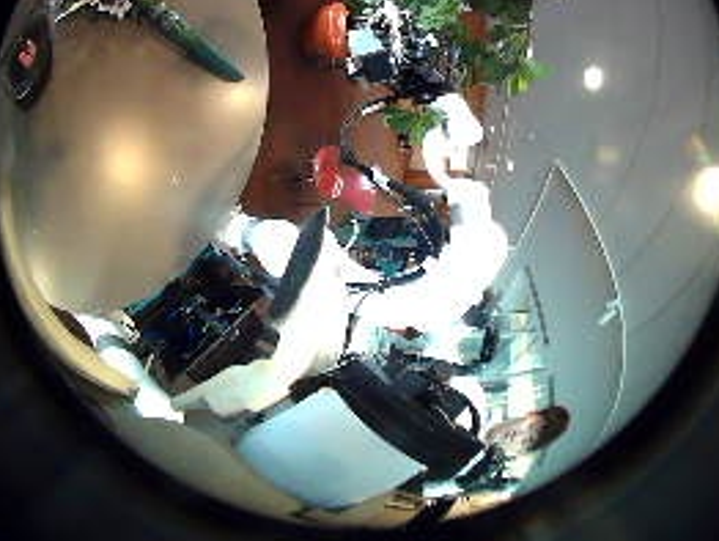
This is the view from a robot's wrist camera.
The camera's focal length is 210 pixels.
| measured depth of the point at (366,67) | 0.151 m. |
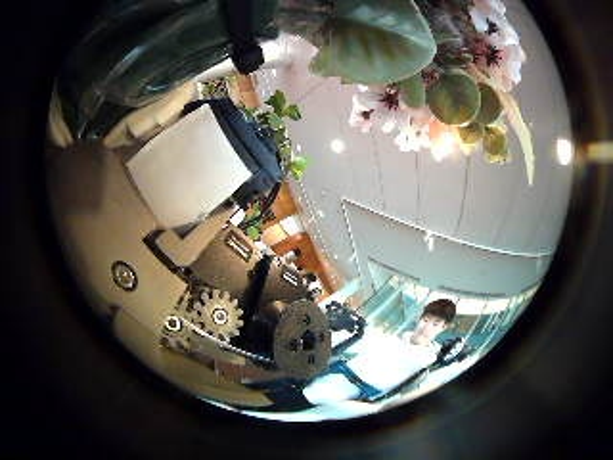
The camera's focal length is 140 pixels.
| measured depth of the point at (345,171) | 2.778 m. |
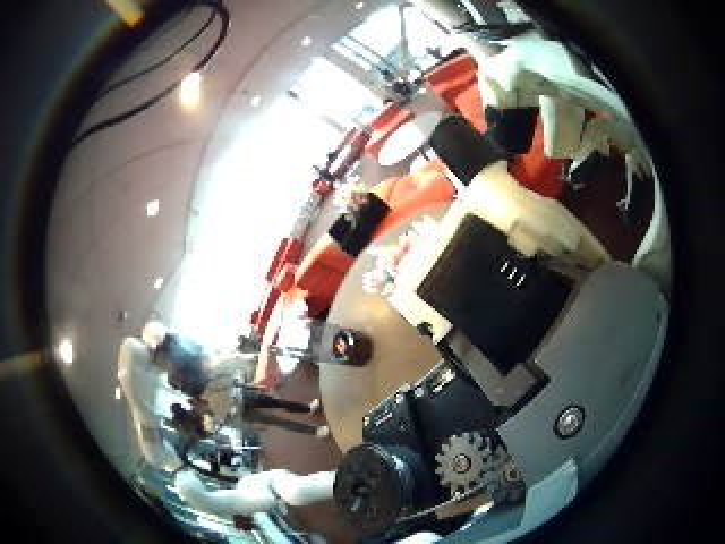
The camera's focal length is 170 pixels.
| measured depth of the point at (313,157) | 4.981 m. |
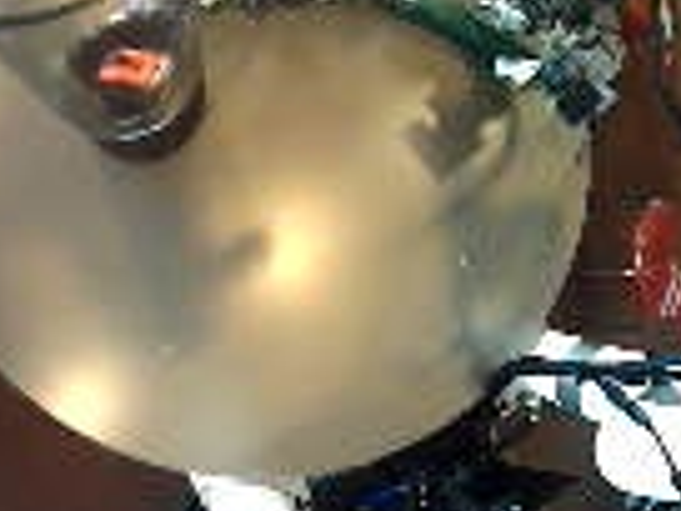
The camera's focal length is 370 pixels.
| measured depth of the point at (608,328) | 1.767 m. |
